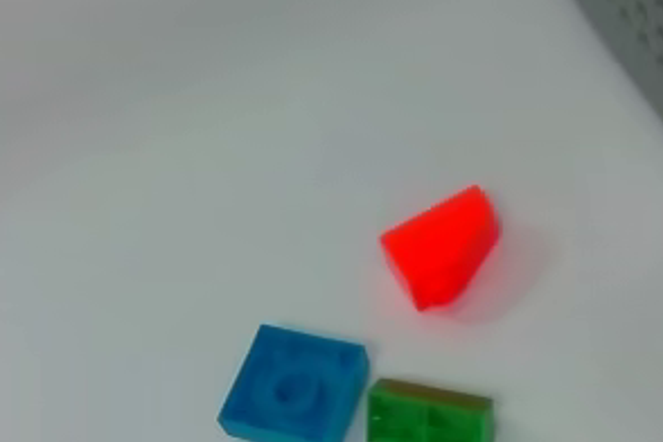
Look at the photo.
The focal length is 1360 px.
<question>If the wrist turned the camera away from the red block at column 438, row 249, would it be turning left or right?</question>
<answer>left</answer>
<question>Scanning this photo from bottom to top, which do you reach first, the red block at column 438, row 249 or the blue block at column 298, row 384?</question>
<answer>the blue block</answer>
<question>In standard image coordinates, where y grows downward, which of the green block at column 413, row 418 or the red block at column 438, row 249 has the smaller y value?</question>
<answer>the red block</answer>
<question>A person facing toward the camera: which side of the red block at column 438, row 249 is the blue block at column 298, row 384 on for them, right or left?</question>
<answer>right</answer>
